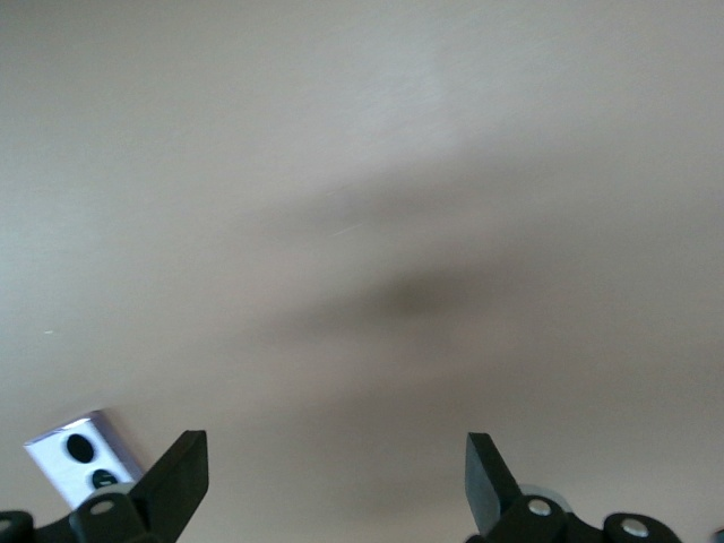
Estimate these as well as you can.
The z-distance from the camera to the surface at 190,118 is 31 centimeters.
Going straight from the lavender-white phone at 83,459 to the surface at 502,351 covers 38 centimeters.
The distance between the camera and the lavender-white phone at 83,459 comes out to 39 centimeters.
